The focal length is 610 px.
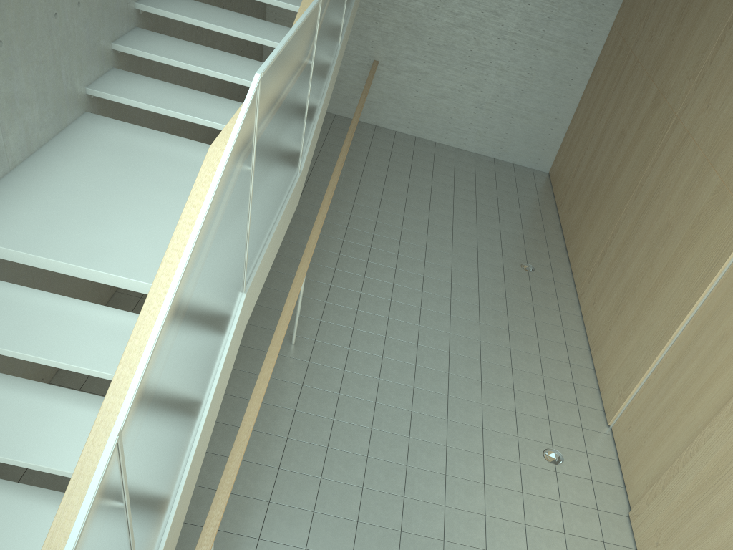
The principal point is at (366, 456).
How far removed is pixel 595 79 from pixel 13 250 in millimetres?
8432

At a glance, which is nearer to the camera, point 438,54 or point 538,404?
point 538,404

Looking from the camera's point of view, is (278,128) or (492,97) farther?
(492,97)

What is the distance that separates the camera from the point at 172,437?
235 centimetres

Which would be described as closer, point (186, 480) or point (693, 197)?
point (186, 480)

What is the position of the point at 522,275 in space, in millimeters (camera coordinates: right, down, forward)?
(1884, -2189, 7326)

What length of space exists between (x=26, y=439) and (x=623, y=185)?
21.4 feet

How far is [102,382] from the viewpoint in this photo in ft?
15.5

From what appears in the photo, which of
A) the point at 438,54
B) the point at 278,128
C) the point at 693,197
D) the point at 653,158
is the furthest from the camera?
the point at 438,54

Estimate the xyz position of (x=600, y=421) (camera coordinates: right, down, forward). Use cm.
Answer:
(221, -34, 576)

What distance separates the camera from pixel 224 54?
186 inches

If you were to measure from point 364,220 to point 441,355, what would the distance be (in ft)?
8.26

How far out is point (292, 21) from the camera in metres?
8.65

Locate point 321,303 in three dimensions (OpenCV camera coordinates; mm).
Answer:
(-453, -1532, 6059)

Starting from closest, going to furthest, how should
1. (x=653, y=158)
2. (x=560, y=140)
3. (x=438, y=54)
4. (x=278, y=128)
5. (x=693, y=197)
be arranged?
(x=278, y=128)
(x=693, y=197)
(x=653, y=158)
(x=438, y=54)
(x=560, y=140)

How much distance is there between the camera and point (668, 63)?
20.4 ft

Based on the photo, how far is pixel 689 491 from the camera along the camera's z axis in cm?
427

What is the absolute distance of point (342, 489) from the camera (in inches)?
179

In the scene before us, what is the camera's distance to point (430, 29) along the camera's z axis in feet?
28.0

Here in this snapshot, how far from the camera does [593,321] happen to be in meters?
6.63

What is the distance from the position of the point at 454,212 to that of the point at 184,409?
670cm

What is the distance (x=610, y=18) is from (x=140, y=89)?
7093 mm

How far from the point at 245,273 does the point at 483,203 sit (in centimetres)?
642
